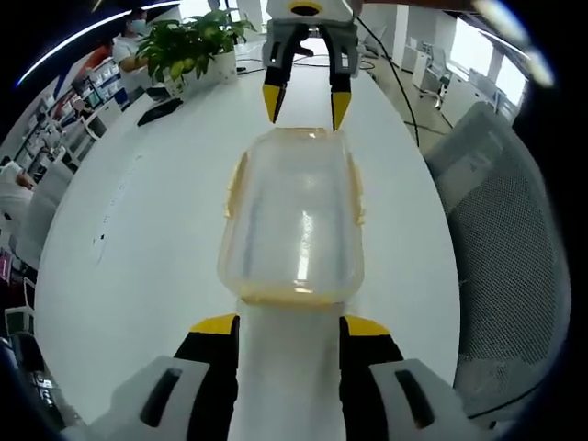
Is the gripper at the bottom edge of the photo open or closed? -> The gripper is open.
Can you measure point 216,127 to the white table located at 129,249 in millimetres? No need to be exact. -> 289
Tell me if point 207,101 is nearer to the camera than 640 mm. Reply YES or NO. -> YES
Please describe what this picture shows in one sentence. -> A wide-angle view from a gripper shows a translucent container with yellowish edges above a white table in an office, with a second gripper, potted plants and chairs also visible.
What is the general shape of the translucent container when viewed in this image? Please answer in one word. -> Rectangular
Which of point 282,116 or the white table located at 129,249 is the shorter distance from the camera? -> white table located at 129,249
